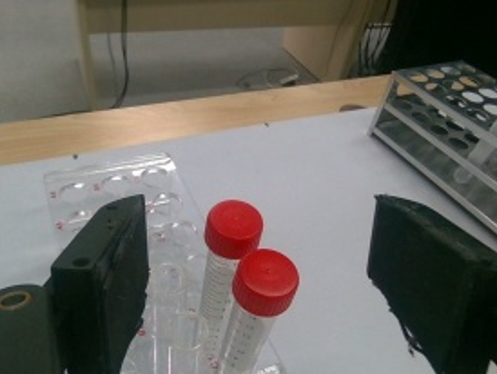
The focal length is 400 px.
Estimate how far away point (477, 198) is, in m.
0.34
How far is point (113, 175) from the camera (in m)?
0.24
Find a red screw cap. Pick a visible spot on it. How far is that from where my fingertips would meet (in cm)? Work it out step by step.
Where the fingertips would meet: pixel (254, 225), depth: about 11.2 cm
Red screw cap: pixel (265, 282), depth: about 12.7 cm
Ahead = object depth - fingertip depth = 12.7 - 11.2 = 1.5 cm
Right of the fingertips: about 0.5 cm
Down from the fingertips: about 1.9 cm
Total distance = sqrt(ahead^2 + right^2 + down^2) = sqrt(1.5^2 + 0.5^2 + 1.9^2) = 2.5 cm
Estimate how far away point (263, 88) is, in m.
1.93
